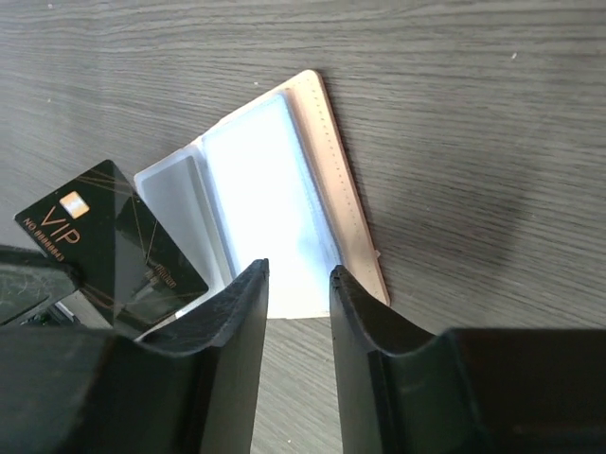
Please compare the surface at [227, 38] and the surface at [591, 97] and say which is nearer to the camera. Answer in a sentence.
Between the surface at [227, 38] and the surface at [591, 97], the one closer to the camera is the surface at [591, 97].

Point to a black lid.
I'd need a view that shows the black lid, and this one doesn't.

